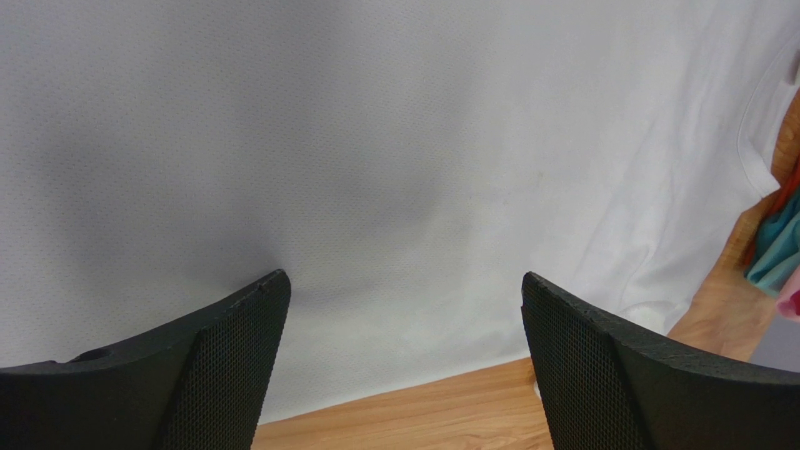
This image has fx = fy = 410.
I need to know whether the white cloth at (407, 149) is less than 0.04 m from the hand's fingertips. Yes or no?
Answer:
no
